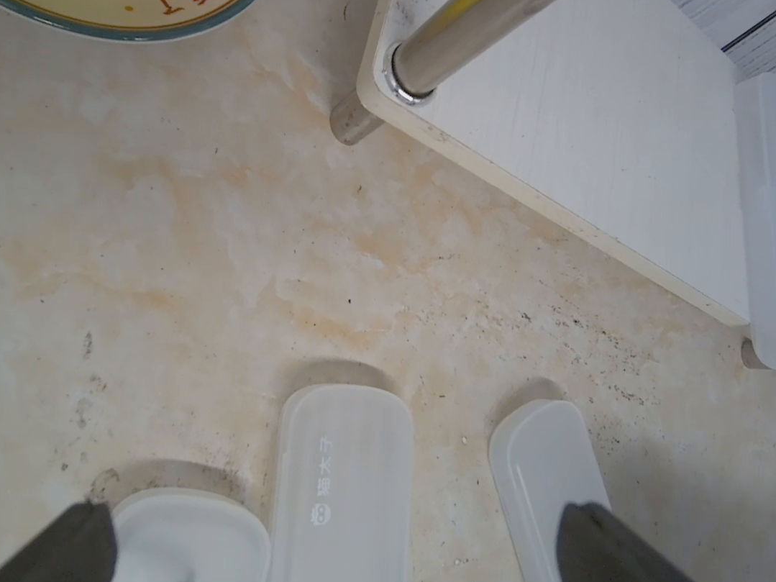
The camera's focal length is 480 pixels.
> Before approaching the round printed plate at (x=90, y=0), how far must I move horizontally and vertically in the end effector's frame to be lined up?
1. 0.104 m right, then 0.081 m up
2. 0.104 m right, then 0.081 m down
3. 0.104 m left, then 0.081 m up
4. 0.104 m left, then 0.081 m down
3.
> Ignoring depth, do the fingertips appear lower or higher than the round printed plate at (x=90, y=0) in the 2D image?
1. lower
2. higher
1.
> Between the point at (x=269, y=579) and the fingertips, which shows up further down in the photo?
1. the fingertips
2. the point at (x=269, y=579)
2.
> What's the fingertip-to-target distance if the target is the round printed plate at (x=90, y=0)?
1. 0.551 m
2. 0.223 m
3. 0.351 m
2.
